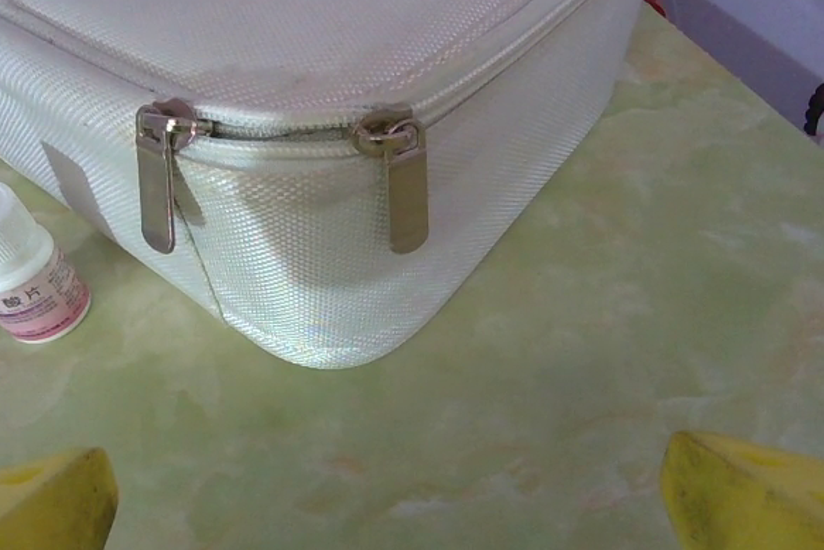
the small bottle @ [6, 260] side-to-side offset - Left by 11 cm.
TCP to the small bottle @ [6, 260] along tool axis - 8 cm.
